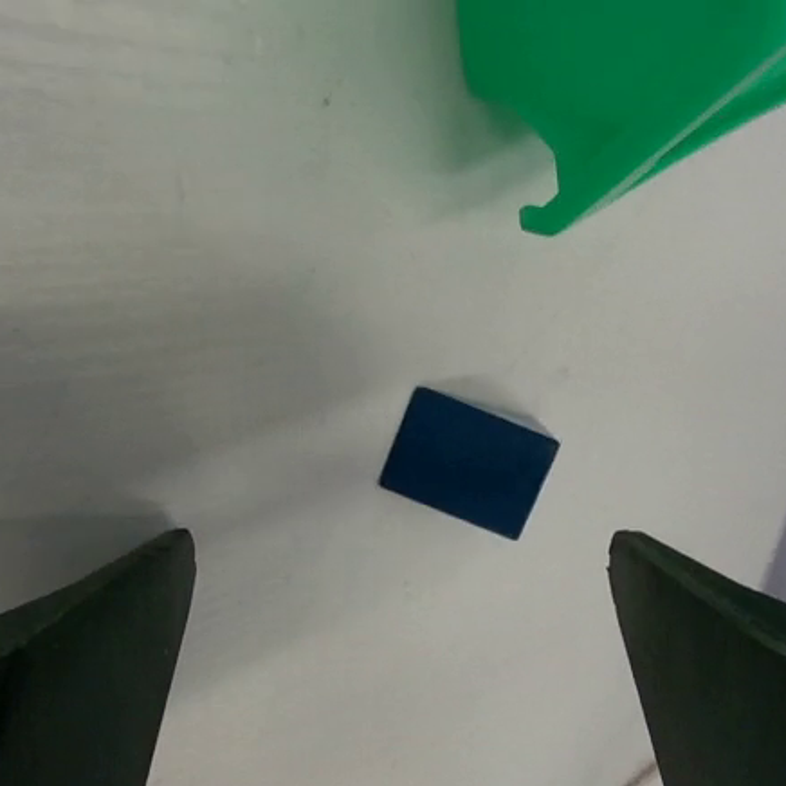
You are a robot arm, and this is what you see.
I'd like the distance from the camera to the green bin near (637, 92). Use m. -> About 0.115 m from the camera.
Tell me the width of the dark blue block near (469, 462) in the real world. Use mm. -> The dark blue block near (469, 462): about 40 mm.
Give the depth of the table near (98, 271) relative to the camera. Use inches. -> 4.6 in from the camera.
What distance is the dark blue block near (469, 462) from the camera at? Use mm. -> Its depth is about 183 mm.
